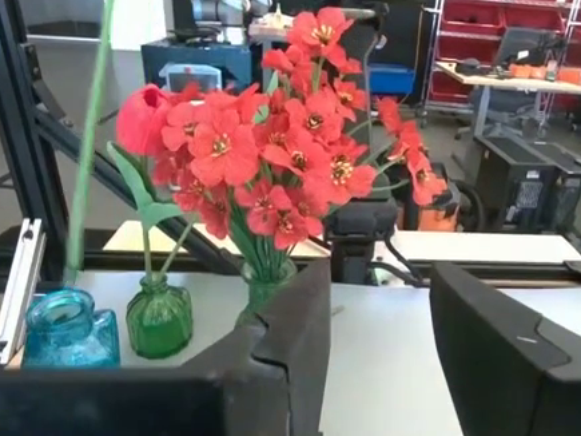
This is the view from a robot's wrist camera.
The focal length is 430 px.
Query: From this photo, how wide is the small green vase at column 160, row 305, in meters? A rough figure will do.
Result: The physical width of the small green vase at column 160, row 305 comes out to 0.06 m.
